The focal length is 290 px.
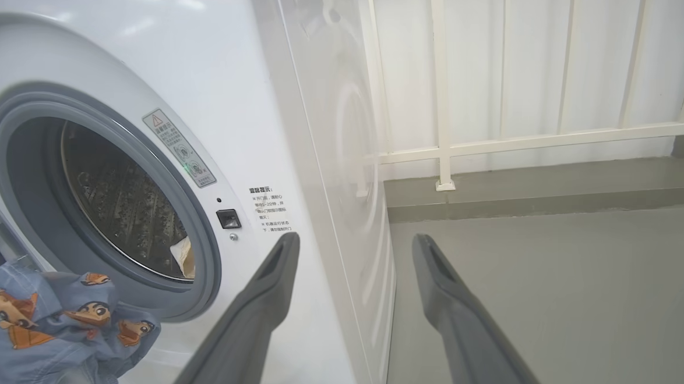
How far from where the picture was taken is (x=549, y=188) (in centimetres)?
101.9

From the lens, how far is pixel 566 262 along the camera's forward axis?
0.771 m

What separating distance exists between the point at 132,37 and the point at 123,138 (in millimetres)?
111

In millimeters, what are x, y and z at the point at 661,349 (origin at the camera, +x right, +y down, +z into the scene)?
(630, 307, 485)

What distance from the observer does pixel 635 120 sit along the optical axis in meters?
0.966

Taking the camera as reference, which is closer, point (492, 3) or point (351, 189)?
point (351, 189)

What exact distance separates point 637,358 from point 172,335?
0.850 m

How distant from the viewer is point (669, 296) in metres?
0.586

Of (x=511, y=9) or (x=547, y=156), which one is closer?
(x=511, y=9)

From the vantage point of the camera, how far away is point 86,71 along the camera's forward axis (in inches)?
10.90

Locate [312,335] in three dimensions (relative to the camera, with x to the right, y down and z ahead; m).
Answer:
(-0.035, 0.172, 0.328)

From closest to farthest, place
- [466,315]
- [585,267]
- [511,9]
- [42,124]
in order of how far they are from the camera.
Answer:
[466,315]
[42,124]
[585,267]
[511,9]

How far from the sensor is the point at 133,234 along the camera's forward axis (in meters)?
0.554

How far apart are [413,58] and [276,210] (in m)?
1.004

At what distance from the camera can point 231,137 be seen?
9.75 inches

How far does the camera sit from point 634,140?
1.046 m

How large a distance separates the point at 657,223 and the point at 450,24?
929mm

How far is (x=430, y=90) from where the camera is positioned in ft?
3.611

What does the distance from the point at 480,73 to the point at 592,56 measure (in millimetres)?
353

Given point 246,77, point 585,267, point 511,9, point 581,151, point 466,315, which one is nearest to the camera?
point 466,315

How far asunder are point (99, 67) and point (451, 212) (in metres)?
1.069

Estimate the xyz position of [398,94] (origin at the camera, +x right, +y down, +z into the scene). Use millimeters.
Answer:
(222, -376, 1136)

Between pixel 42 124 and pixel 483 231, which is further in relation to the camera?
pixel 483 231
